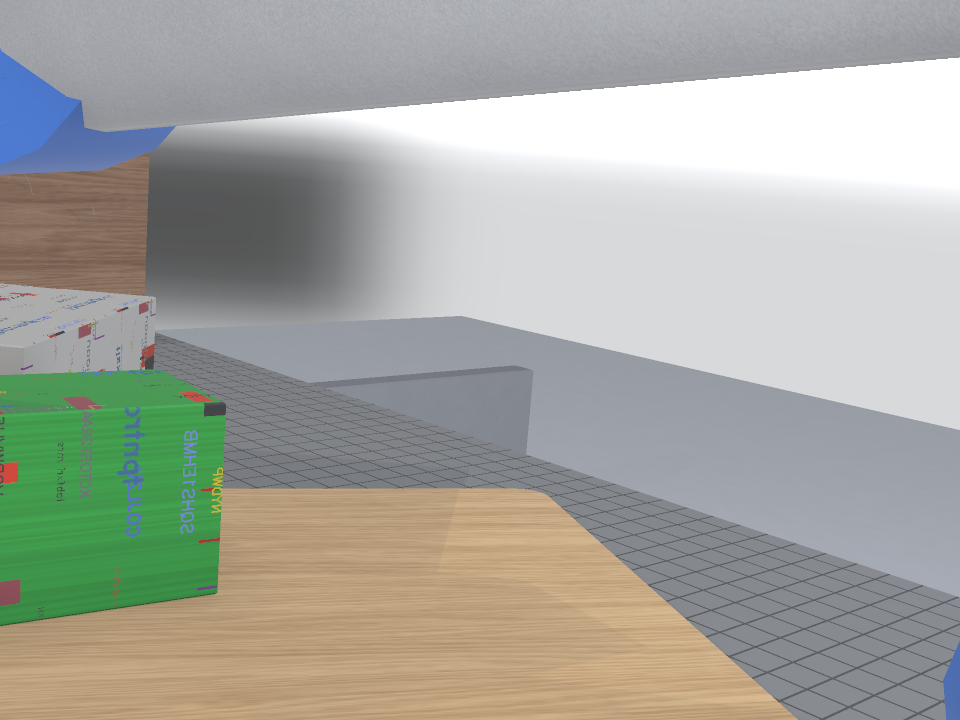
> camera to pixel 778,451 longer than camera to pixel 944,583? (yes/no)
Yes.
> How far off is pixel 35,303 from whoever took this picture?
It's about 0.633 meters away.
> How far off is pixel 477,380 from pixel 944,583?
approx 1.205 meters
